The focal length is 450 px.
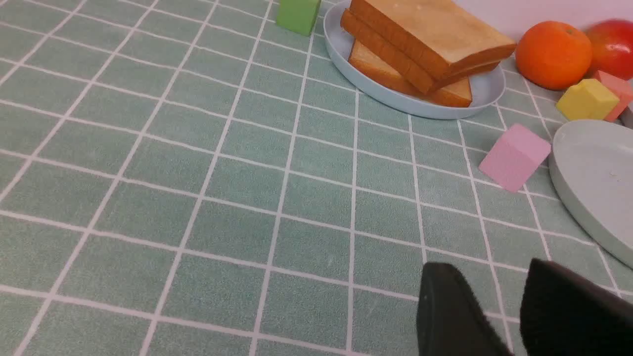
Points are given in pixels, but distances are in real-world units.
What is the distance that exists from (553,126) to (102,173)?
40.6 cm

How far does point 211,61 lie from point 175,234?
0.577ft

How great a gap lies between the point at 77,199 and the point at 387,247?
0.590 ft

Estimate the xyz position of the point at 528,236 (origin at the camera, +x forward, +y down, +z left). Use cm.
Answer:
(32.2, 3.8, -15.0)

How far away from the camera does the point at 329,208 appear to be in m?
0.288

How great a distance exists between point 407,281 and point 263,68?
0.217 meters

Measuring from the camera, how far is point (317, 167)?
312 mm

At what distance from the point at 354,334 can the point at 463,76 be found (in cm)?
27.2

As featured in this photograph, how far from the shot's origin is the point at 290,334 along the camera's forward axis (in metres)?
0.222

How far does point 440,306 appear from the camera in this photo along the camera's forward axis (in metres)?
0.094

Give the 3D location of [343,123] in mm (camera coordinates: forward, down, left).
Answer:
(356, -48, -19)

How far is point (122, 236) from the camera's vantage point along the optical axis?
0.767 feet

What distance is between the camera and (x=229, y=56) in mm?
376

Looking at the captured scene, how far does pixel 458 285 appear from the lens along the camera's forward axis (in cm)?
10.1

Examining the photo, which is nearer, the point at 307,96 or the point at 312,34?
the point at 307,96

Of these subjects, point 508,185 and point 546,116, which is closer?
point 508,185

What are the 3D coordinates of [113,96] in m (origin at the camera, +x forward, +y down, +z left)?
(0.304, -0.059, 0.140)

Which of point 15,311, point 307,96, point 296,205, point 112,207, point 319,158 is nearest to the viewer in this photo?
point 15,311

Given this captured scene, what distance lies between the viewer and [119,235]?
23.4 centimetres

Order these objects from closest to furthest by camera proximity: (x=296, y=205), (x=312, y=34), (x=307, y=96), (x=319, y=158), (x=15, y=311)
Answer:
(x=15, y=311) → (x=296, y=205) → (x=319, y=158) → (x=307, y=96) → (x=312, y=34)

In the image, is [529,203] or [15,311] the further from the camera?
[529,203]

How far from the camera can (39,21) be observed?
13.34 inches

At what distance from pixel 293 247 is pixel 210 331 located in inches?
2.67
